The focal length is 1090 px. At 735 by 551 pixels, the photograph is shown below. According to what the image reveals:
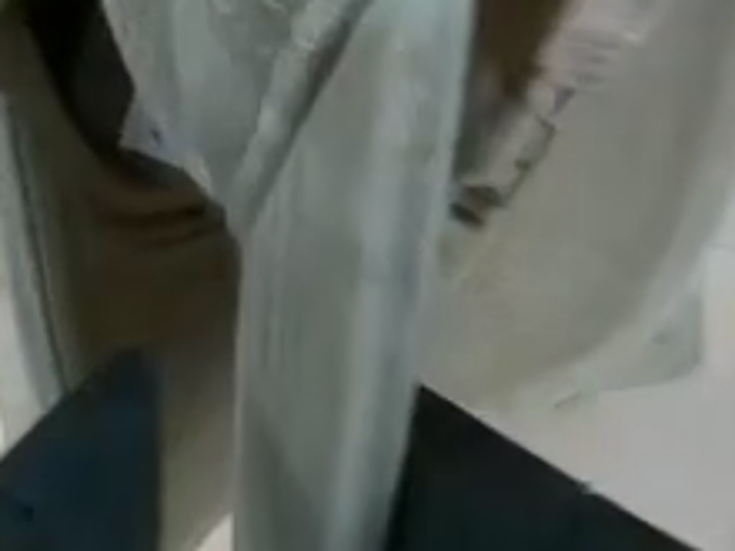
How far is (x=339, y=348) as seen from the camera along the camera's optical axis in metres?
0.083

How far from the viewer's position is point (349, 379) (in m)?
0.083

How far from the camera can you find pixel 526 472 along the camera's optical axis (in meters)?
0.082

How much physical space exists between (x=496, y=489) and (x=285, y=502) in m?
0.021

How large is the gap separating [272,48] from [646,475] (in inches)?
9.43

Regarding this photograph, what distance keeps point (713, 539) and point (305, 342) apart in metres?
0.242

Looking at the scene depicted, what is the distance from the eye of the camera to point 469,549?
0.246ft

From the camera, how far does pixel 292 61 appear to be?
0.257 feet

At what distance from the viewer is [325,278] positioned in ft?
0.269

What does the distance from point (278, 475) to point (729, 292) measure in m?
0.224

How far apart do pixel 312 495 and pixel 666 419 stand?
221 mm

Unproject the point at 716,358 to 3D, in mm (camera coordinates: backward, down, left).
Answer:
(-296, 20, -86)

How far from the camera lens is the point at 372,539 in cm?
9.0

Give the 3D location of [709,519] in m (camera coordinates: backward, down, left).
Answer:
(-0.300, 0.062, -0.085)

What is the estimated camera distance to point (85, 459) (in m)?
0.078

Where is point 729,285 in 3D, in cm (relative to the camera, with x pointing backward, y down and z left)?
(-29.4, 0.2, -8.9)

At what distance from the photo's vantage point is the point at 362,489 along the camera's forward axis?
0.089 m
